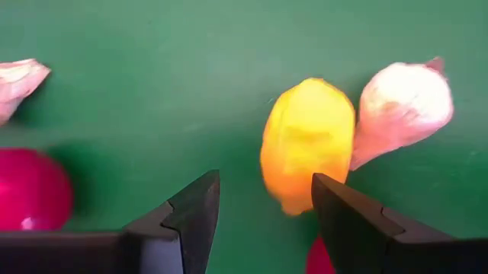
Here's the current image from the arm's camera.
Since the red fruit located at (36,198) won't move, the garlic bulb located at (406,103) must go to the left in the image to meet it.
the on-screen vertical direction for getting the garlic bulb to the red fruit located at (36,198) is down
